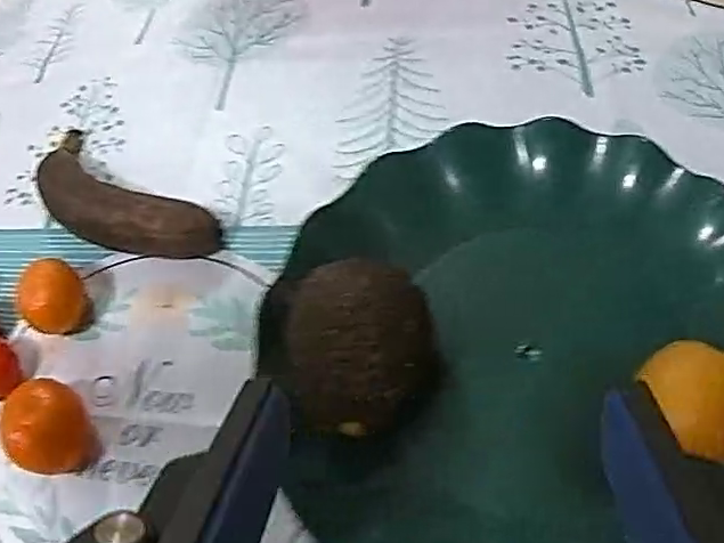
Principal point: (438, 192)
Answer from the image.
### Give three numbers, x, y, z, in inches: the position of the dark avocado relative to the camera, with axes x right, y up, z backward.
(-1.2, -1.9, -9.9)

